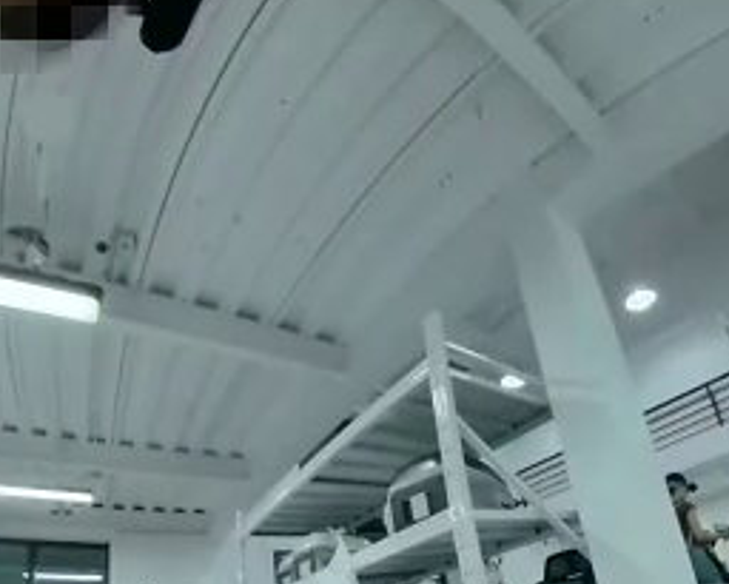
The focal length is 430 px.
i need the depth for point (328,197)
Answer in meters. Tell me briefly.
=> Along the camera's viewing axis, point (328,197) is 2.05 m out.
Guess how far point (214,178) is from the lens. Answer in meters. Tell me briefly.
=> In this image, the depth of point (214,178) is roughly 1.96 m.
Not the pixel distance, the real one: how far is point (214,178) from point (243,542) in meters? Tell me briefly.
=> A straight line from point (214,178) to point (243,542) would be 1.80 m long.
Which one's further back, point (363,377) or point (408,457)? Tell me briefly.
=> From the camera's viewpoint, the farther of point (363,377) and point (408,457) is point (363,377).
What is the Euclidean distance between point (363,377) and point (667,380) in meters? Tell me briefly.
=> distance from point (363,377) to point (667,380) is roughly 5.36 m
What's the depth to point (243,542) in meters? Tell me briefly.
=> The distance from the camera to point (243,542) is 2.28 m.
